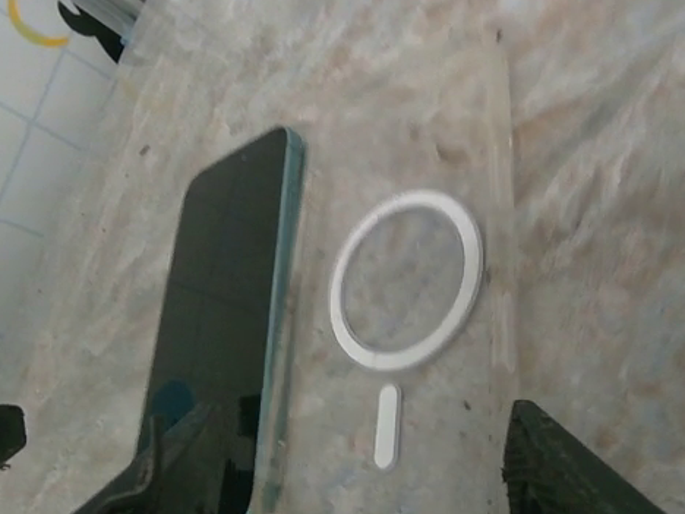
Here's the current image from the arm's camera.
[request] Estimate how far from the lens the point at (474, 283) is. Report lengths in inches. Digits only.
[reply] 5.9
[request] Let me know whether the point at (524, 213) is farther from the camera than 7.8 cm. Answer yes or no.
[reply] Yes
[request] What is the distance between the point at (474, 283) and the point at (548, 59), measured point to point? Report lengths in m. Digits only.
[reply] 0.071
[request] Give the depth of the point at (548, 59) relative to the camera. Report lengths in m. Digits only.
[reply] 0.164
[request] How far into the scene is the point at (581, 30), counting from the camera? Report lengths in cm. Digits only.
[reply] 15.9
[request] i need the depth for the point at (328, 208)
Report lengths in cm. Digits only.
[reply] 20.5
